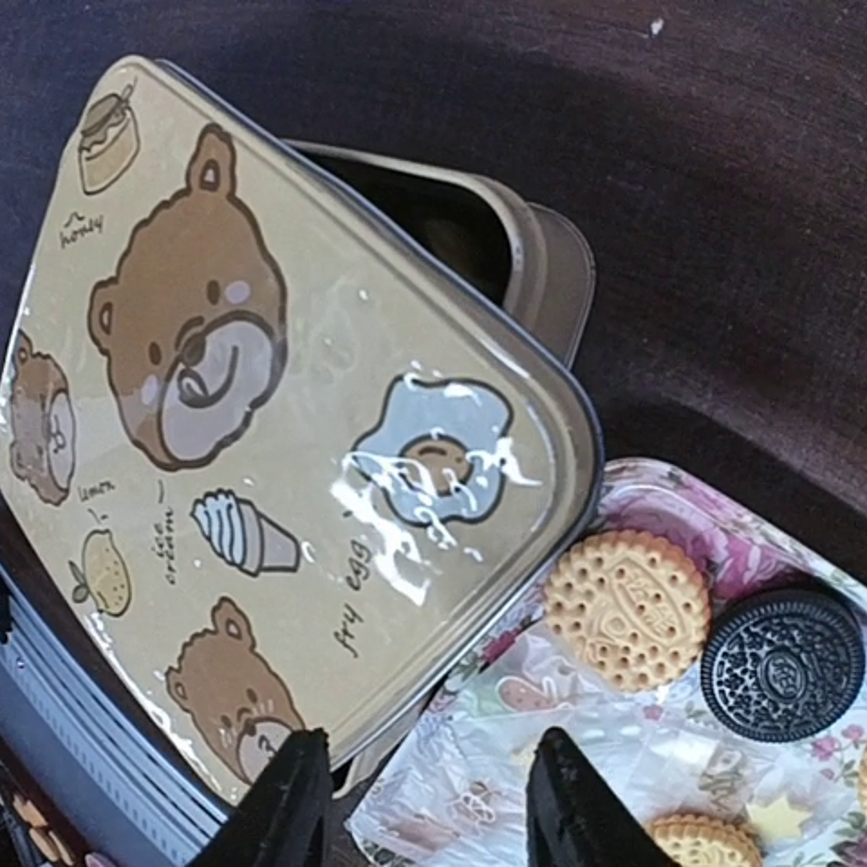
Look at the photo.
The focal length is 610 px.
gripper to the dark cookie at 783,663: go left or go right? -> Right
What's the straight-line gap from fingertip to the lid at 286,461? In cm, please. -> 7.0 cm
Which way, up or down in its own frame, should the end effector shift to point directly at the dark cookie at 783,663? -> Down
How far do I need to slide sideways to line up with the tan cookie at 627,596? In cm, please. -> Right: 5.4 cm
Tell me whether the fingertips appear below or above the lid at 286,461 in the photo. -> Below
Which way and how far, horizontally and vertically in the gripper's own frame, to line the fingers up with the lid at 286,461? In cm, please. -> Left: 3.1 cm and up: 2.7 cm
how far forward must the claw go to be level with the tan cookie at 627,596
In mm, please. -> 60 mm
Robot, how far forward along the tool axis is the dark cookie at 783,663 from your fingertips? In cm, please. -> 3.3 cm
